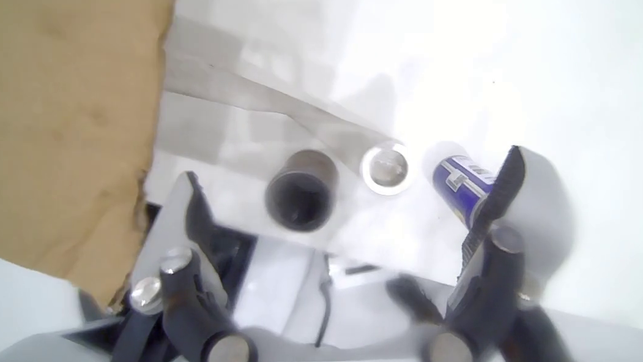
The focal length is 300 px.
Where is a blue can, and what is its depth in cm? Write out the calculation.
Position in the image: (460, 180)
Endpoints: (447, 204), (476, 164)
Size in the image = √((476 − 447)² + (204 − 164)²) = 49 px
Real size ≈ 3.9 cm
Distance from the camera = focal length × real size / size in the image = 300 × 3.9 / 49 = 23.9 cm
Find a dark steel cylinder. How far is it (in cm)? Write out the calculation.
Position in the image: (299, 196)
Endpoints: (275, 175), (333, 204)
Size in the image = √((333 − 275)² + (204 − 175)²) = 65 px
Real size ≈ 4.7 cm
Distance from the camera = focal length × real size / size in the image = 300 × 4.7 / 65 = 21.7 cm
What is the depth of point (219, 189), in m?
0.287
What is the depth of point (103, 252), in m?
0.126
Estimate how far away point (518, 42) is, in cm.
25.1
